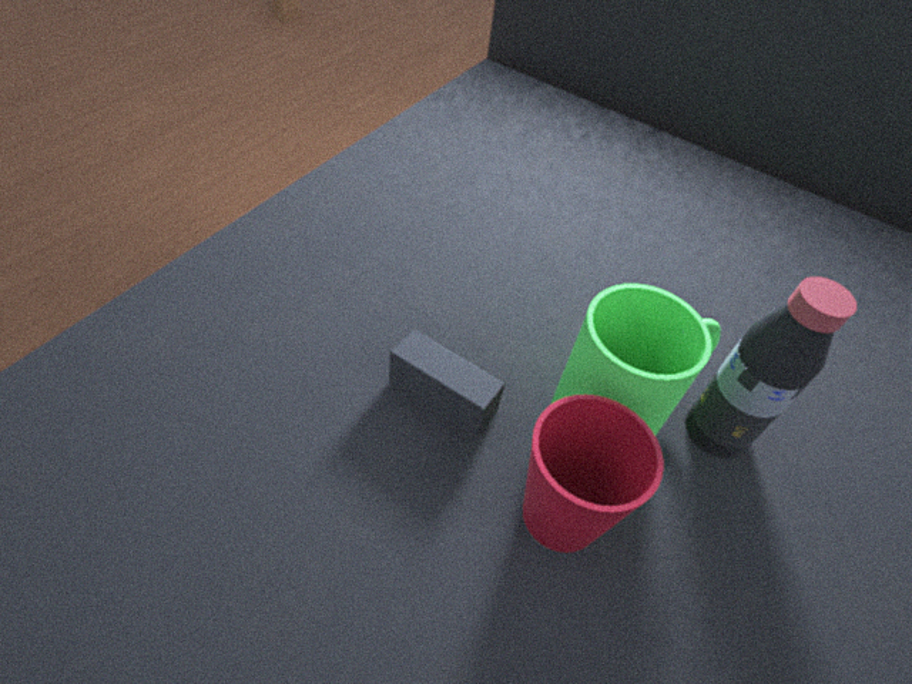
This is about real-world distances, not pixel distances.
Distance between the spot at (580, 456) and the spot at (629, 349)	8.9cm
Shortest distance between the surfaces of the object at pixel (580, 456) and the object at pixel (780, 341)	8.2cm
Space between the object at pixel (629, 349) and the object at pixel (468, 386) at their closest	3.7cm
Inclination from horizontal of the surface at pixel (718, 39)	90°
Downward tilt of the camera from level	50°
